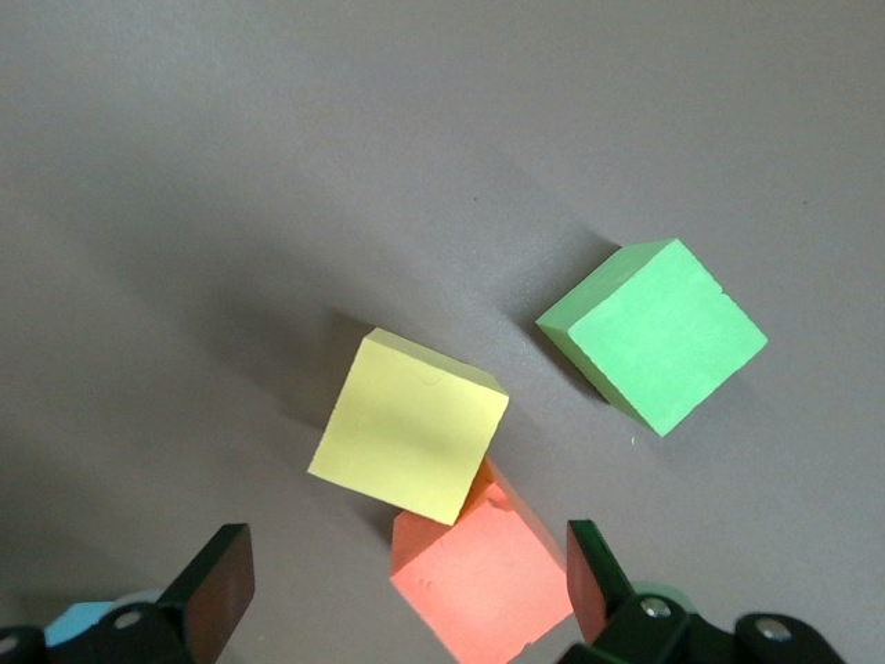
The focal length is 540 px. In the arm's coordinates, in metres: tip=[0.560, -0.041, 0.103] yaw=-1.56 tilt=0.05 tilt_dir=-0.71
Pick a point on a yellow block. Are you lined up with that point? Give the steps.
Yellow block: at (416, 415)
Going straight down, the gripper lands at: (413, 472)
Offset right in the picture ≈ 0.001 m
Offset up in the picture ≈ 0.024 m
Picture right, in the arm's axes = (cos(yaw), sin(yaw)) = (cos(-1.56), sin(-1.56)) = (0.011, -1.000)
Picture up, in the arm's axes = (-sin(yaw), cos(yaw)) = (1.000, 0.011)
Move = offset right · picture right + offset up · picture up = 0.001 · (0.011, -1.000) + 0.024 · (1.000, 0.011) = (0.024, -0.001) m
Target = tip + move = (0.560, -0.041) + (0.024, -0.001) = (0.584, -0.042) m
Length of the move = √(0.024² + (-0.001)²) = 0.024 m
Lined up (within 0.02 m)? 0.024 ≥ 0.02, so no
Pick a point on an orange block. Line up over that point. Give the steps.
Orange block: at (484, 577)
Going straight down, the gripper lands at: (413, 472)
Offset right in the picture ≈ 0.029 m
Offset up in the picture ≈ -0.042 m
Picture right, in the arm's axes = (cos(yaw), sin(yaw)) = (cos(-1.56), sin(-1.56)) = (0.011, -1.000)
Picture up, in the arm's axes = (-sin(yaw), cos(yaw)) = (1.000, 0.011)
Move = offset right · picture right + offset up · picture up = 0.029 · (0.011, -1.000) + (-0.042) · (1.000, 0.011) = (-0.042, -0.029) m
Target = tip + move = (0.560, -0.041) + (-0.042, -0.029) = (0.518, -0.070) m
Length of the move = √((-0.042)² + (-0.029)²) = 0.051 m
Lined up before moving (within 0.02 m)? 0.051 ≥ 0.02, so no
